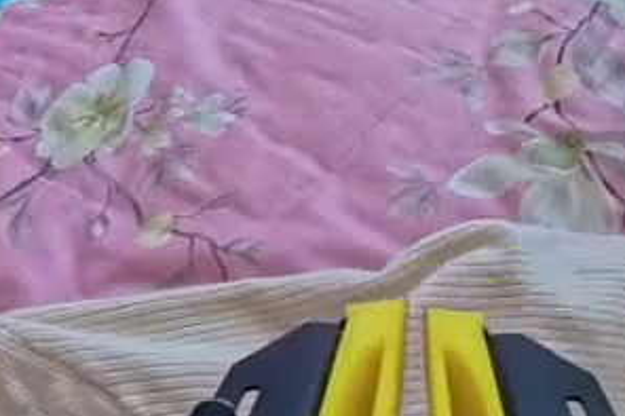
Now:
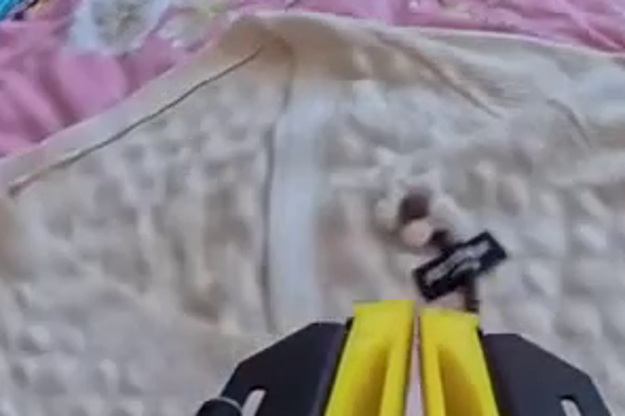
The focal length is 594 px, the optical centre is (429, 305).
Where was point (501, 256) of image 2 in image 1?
out of view
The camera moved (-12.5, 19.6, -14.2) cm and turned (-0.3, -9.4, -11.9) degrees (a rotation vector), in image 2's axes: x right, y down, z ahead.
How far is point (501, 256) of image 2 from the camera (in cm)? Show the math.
Match in image 1: out of view, so can't triangulate
Depth by eye ≈ 35.0 cm
